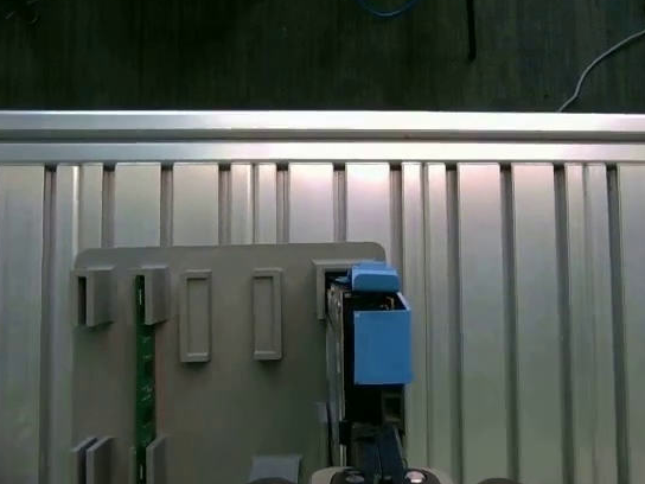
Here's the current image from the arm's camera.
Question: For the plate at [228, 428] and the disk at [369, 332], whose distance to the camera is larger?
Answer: The plate

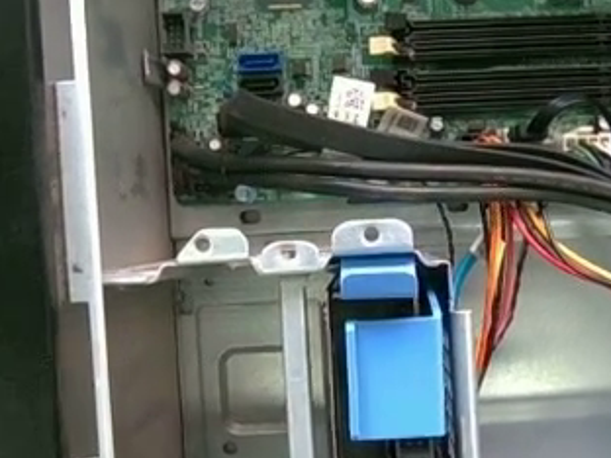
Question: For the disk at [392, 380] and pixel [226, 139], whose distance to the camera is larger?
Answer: Pixel [226, 139]

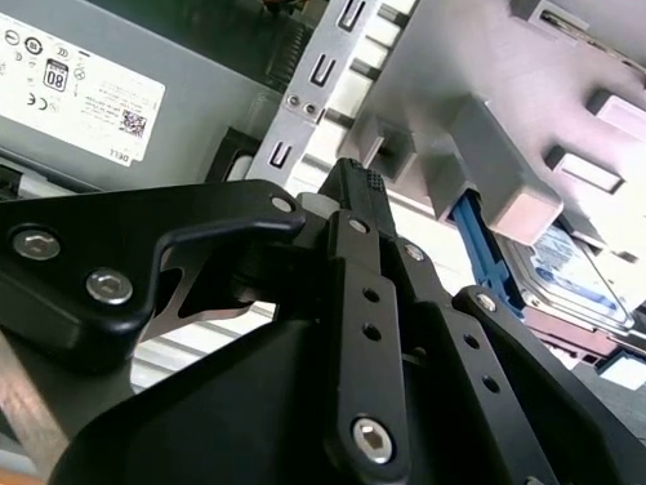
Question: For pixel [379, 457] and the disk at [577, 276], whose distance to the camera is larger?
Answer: The disk at [577, 276]

